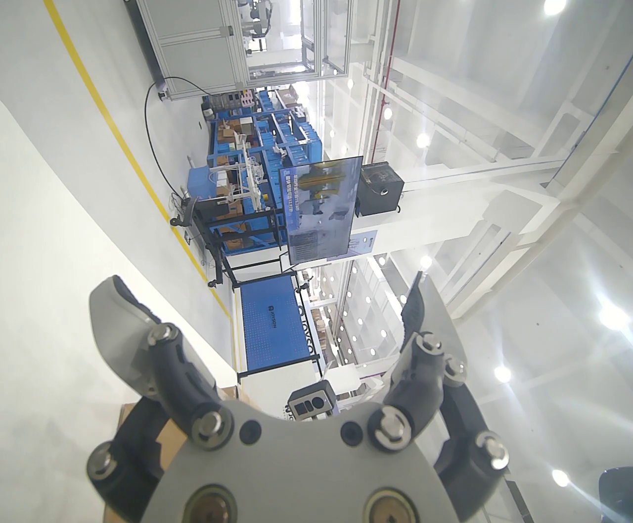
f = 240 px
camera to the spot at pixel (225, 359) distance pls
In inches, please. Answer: 112.1 inches
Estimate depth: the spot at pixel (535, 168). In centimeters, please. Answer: 382.3 centimeters
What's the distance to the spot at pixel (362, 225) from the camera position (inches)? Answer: 142.9 inches
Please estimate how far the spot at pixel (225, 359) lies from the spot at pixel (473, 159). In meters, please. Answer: 4.924 meters
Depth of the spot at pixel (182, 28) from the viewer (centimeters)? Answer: 213.3 centimeters
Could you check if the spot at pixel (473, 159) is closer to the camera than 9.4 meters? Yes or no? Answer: Yes
